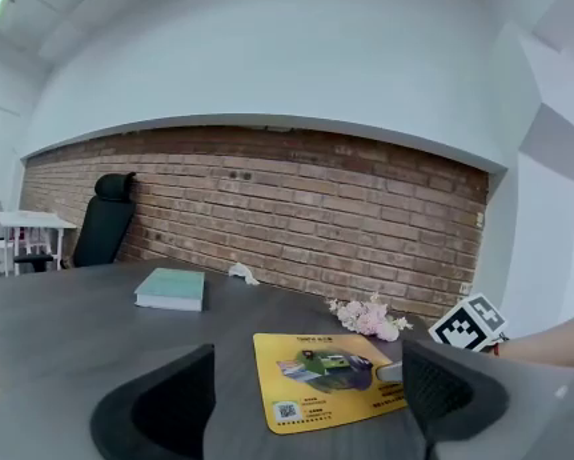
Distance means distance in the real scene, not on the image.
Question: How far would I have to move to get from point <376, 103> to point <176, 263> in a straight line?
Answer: 42.4 inches

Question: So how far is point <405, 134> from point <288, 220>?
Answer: 22.2 inches

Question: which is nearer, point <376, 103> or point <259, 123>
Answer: point <376, 103>

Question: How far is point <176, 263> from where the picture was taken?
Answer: 35.4 inches

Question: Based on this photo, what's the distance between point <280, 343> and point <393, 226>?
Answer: 24.3 inches

